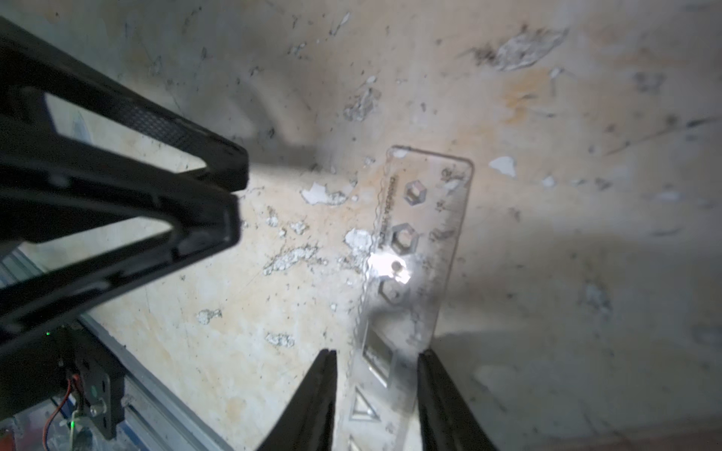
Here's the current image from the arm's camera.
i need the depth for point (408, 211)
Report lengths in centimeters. Maybe 9.5 cm.
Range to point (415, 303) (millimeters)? 98 mm or so.
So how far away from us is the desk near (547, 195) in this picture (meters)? 0.076 m or so.
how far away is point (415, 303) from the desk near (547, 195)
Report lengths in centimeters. About 5.6 cm, straight-line.
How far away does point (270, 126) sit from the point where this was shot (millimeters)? Somewhere near 120 mm.
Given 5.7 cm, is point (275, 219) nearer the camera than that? No.
